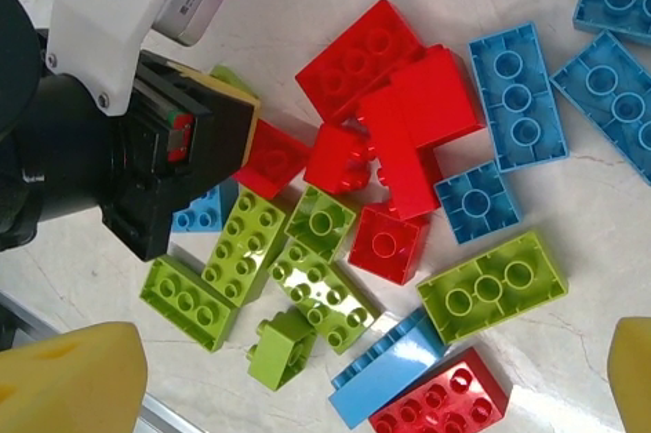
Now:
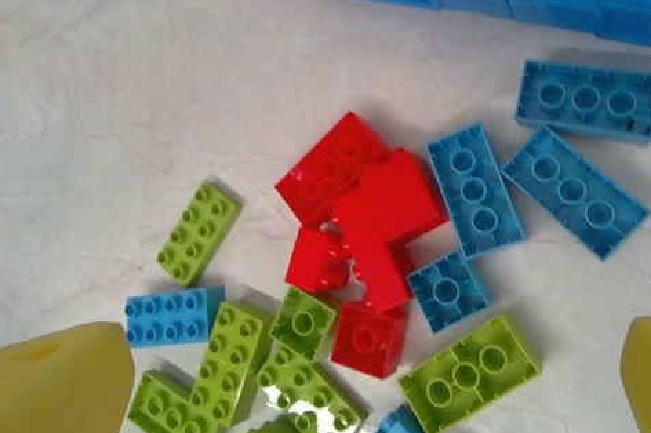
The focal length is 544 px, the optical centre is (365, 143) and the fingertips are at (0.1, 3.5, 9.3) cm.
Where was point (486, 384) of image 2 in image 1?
[508, 297]
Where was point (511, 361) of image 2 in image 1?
[536, 278]
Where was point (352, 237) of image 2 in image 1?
[378, 139]
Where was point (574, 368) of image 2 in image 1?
[599, 288]
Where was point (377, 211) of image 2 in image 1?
[408, 114]
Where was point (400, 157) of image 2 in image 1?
[438, 56]
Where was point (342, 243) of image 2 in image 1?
[367, 144]
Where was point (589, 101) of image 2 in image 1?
out of view
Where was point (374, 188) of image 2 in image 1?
[406, 88]
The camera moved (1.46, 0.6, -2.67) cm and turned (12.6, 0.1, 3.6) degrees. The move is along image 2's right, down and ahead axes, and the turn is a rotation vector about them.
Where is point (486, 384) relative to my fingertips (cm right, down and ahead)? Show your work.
Same point in image 1: (508, 297)
Lens distortion: small
With the camera's turn undone = (508, 297) rotated by (-12.6, -0.1, -3.6) degrees = (534, 426)
Disparity in x = 534 − 486 = 48 px
Pixels from centre = 534 − 365 = 169 px
Depth = (focal length × move right − pixels from centre × move ahead) / disparity = (544 × 1.46 − 169 × (-2.67)) / 48 = (794.24 − (-451.23)) / 48 = 1245.47 / 48 = 25.9 cm
Right of the camera = (x − centre x) × depth / focal length = (486 − 365) × 25.9 / 544 = 5.8 cm
Down from the camera = (y − centre y) × depth / focal length = (384 − 143) × 25.9 / 544 = 11.5 cm
Offset = (right, down, depth) − fingertips = (5.8, 11.5, 25.9) − (0.1, 3.5, 9.3) = (5.7, 8.0, 16.6) cm
Between the fingers? no
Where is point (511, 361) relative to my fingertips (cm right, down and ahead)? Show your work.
Same point in image 1: (536, 278)
Lens distortion: small
With the camera's turn undone = (536, 278) rotated by (-12.6, -0.1, -3.6) degrees = (562, 402)
Disparity in x = 562 − 511 = 51 px
Pixels from centre = 562 − 365 = 197 px
Depth = (focal length × move right − pixels from centre × move ahead) / disparity = (544 × 1.46 − 197 × (-2.67)) / 51 = (794.24 − (-525.99)) / 51 = 1320.23 / 51 = 25.9 cm
Right of the camera = (x − centre x) × depth / focal length = (511 − 365) × 25.9 / 544 = 7.0 cm
Down from the camera = (y − centre y) × depth / focal length = (361 − 143) × 25.9 / 544 = 10.4 cm
Offset = (right, down, depth) − fingertips = (7.0, 10.4, 25.9) − (0.1, 3.5, 9.3) = (6.9, 6.9, 16.6) cm
Between the fingers? no
